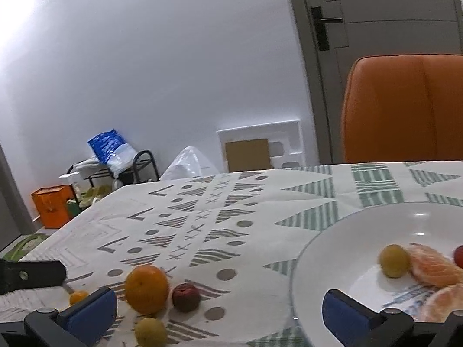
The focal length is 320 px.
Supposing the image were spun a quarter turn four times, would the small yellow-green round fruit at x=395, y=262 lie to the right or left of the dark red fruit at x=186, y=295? right
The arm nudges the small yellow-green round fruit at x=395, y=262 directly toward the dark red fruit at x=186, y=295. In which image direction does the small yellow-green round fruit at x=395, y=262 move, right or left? left
